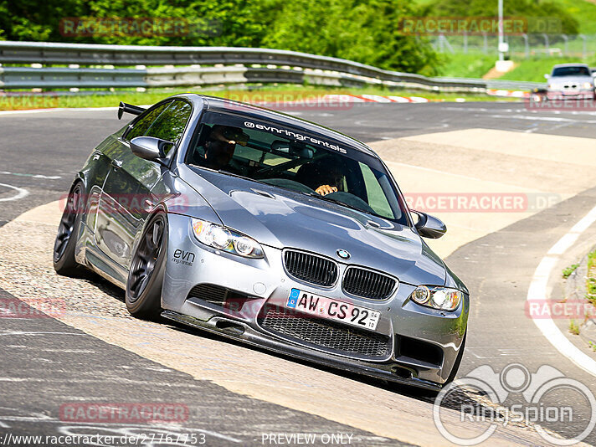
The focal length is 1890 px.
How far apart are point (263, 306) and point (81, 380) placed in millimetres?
2517

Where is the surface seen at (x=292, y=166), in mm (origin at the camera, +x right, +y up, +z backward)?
(-41, 431, -14235)

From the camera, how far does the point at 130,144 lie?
45.6ft

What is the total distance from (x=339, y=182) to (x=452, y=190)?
1557 cm

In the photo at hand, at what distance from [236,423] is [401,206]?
262 inches

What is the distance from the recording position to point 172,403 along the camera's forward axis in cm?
846

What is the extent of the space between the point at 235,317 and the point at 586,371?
4.87 metres

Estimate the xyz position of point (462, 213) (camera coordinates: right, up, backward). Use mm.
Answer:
(2465, 144, -28348)

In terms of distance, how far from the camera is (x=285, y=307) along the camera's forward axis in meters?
11.3

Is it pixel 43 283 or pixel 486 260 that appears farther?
pixel 486 260

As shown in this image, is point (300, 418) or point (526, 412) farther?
point (526, 412)

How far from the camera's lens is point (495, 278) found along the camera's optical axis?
21.8 metres

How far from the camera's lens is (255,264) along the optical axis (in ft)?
37.0

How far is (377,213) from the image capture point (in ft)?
46.8

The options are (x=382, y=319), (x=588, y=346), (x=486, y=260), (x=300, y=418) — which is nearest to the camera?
(x=300, y=418)

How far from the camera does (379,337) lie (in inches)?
455

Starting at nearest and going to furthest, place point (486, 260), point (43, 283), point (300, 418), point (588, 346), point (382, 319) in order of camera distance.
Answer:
1. point (300, 418)
2. point (382, 319)
3. point (43, 283)
4. point (588, 346)
5. point (486, 260)

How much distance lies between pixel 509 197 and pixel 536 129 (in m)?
14.9

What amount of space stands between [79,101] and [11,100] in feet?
12.2

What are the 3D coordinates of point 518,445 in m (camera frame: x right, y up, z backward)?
(1.14, -1.15, -9.81)

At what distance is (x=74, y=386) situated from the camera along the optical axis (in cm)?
866

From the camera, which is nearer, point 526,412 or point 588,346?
point 526,412

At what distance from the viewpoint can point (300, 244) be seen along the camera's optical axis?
11.5m
